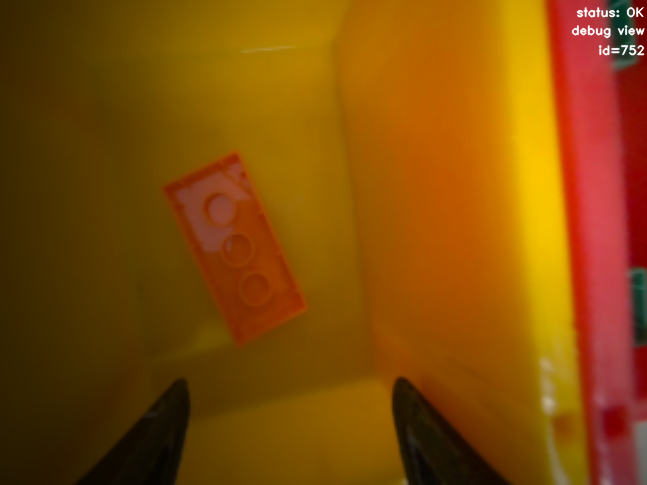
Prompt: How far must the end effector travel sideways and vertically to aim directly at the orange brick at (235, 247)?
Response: Jog 2.2 cm left and 3.0 cm up.

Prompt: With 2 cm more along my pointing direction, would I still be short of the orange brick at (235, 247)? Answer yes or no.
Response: yes

